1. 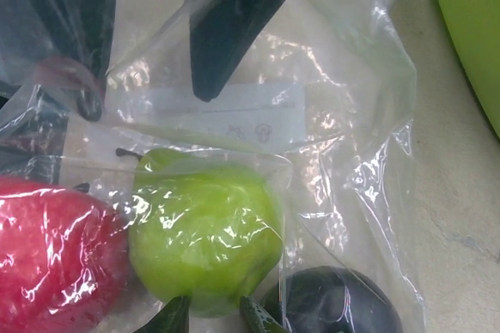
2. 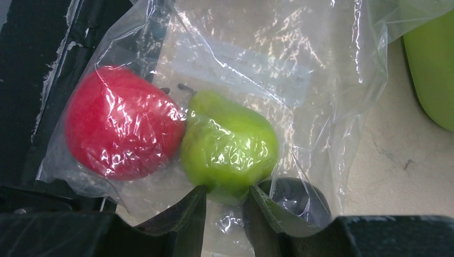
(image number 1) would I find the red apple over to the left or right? Left
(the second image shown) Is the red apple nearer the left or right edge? Left
